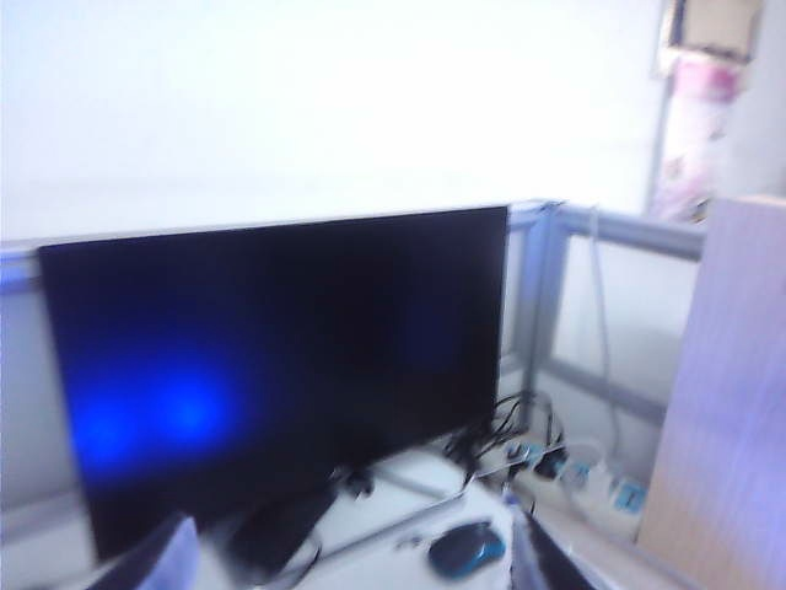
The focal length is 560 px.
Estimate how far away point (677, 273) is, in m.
0.801
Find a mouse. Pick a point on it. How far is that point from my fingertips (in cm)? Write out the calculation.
Where the fingertips would meet: pixel (348, 520), depth ≈ 9.5 cm
Mouse: pixel (468, 547), depth ≈ 66.9 cm
Ahead = object depth - fingertip depth = 66.9 - 9.5 = 57.4 cm
Right of the fingertips ≈ 8.7 cm
Down from the fingertips ≈ 26.2 cm
Distance = √(ahead² + right² + down²) = √(57.4² + 8.7² + 26.2²) = 63.7 cm
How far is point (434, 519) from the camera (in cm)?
75.2
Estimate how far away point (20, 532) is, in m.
0.591
